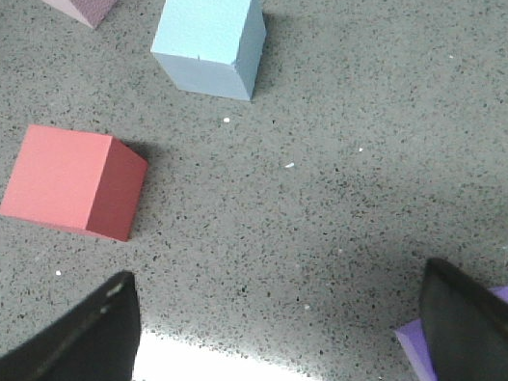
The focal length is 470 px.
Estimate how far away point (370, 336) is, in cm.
31.1
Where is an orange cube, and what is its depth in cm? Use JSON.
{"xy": [76, 181], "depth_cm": 30.0}
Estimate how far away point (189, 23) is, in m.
0.317
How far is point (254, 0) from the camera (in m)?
0.325
